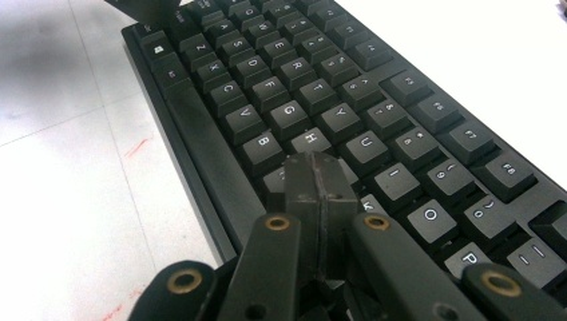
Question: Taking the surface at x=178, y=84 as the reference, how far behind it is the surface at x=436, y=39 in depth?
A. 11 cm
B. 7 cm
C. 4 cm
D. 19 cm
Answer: C.

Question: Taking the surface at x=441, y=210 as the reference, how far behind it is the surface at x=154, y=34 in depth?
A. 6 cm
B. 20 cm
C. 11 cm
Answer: A.

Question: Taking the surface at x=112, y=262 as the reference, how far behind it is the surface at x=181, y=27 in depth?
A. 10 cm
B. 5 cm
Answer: B.

